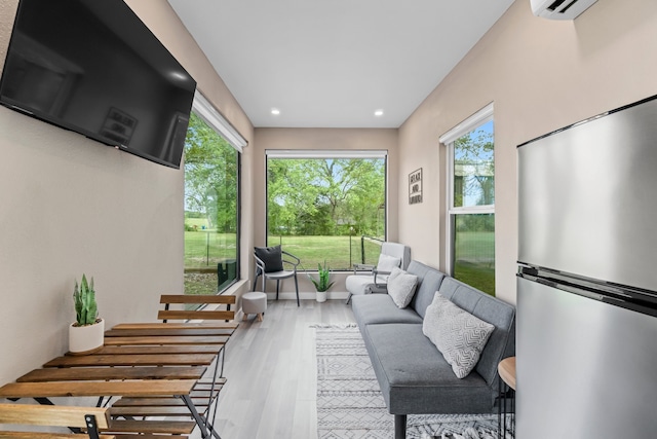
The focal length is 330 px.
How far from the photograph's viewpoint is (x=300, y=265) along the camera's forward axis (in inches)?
215

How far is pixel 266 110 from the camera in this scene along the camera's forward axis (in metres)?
4.34

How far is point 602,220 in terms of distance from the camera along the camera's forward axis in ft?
2.65

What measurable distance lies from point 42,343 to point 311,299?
13.9 feet

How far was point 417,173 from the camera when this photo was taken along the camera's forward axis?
4.29 meters

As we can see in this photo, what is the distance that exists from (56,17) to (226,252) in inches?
127

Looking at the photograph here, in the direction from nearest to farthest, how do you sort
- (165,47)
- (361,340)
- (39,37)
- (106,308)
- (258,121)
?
1. (39,37)
2. (106,308)
3. (165,47)
4. (361,340)
5. (258,121)

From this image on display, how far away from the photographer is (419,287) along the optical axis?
11.3 feet

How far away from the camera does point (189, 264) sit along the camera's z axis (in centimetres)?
289

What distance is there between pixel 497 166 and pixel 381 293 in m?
2.32

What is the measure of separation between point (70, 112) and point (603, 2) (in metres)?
2.29

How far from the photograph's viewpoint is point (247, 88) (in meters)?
3.63

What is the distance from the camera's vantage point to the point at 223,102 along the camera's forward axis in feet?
11.3

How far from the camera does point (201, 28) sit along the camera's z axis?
2469mm

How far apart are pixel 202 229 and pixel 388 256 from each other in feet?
8.90

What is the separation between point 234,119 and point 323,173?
193 centimetres

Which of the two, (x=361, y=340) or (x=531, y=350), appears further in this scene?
(x=361, y=340)

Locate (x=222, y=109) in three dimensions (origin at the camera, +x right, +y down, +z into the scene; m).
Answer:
(-1.10, -1.13, 3.39)

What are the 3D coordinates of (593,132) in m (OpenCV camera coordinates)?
(0.68, -0.22, 0.84)

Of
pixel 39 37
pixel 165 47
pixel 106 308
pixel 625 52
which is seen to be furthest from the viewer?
pixel 165 47

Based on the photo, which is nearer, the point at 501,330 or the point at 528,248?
the point at 528,248

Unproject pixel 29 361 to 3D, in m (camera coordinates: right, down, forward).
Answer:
(-1.09, 0.51, 1.20)

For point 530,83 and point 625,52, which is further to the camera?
point 530,83
